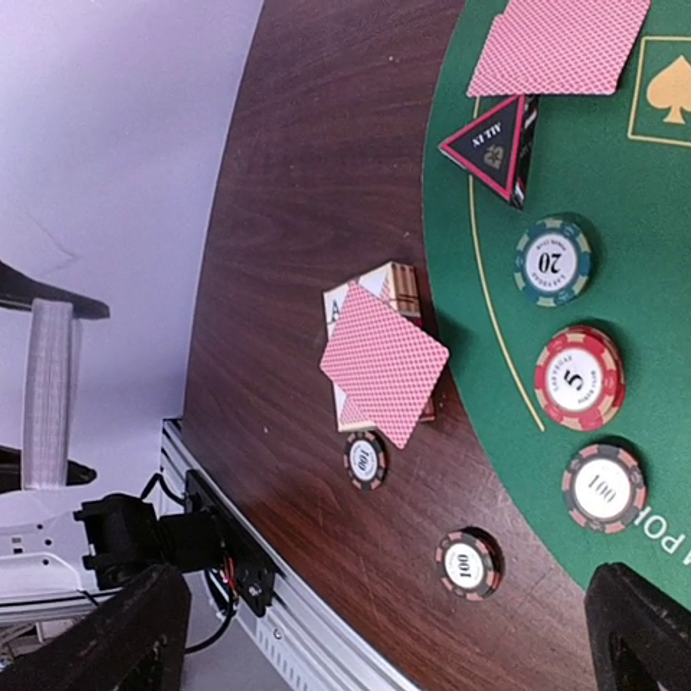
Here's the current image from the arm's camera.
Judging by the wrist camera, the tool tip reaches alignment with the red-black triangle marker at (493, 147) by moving up.
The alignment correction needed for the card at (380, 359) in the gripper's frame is 0.2 centimeters left and 3.3 centimeters down.
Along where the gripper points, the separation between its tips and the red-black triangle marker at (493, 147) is 19.2 centimeters.
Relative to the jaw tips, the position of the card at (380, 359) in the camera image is higher.
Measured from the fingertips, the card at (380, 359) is 19.1 centimeters away.
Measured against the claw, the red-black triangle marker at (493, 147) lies right.
